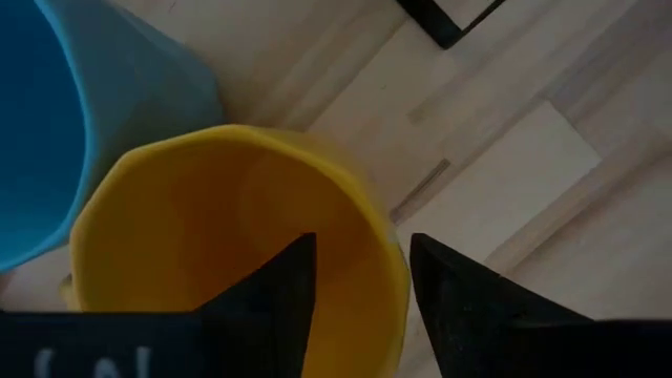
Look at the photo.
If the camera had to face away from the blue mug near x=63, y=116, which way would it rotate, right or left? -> right
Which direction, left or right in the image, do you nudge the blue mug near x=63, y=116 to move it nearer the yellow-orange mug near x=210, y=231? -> right
